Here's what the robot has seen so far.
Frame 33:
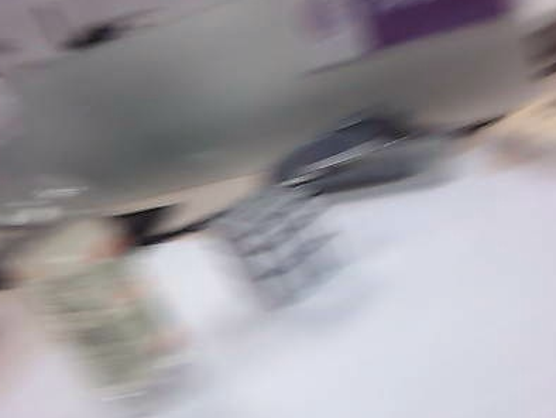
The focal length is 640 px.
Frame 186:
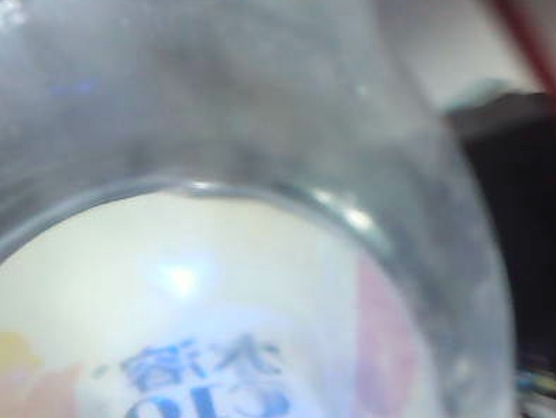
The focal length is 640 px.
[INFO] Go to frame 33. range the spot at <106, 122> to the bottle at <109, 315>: 39 cm
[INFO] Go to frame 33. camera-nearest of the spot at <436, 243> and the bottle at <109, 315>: the bottle at <109, 315>
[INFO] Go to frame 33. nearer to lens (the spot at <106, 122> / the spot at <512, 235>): the spot at <512, 235>
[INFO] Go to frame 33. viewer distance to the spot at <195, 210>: 64 cm
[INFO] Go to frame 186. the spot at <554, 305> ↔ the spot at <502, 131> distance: 31 cm
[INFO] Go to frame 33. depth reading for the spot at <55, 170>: 75 cm
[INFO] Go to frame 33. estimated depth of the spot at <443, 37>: 55 cm
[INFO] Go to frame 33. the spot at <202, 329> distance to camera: 44 cm
